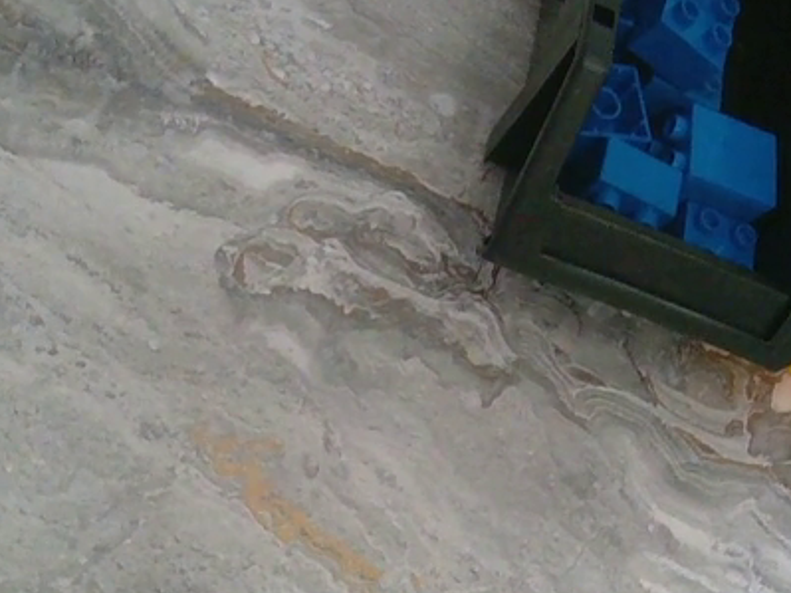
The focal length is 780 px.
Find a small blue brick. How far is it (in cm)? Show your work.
Position in the image: (686, 14)
Edges: (635, 14), (731, 38)
Span in the image = sqrt((731 - 635)^2 + (38 - 14)^2) = 99 px
Physical span ≈ 3.8 cm
Depth = focal length * physical span / span in the image = 780 * 3.8 / 99 = 29.9 cm
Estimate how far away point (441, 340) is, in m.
0.264
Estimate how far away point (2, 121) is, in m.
0.234
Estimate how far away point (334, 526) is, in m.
0.235
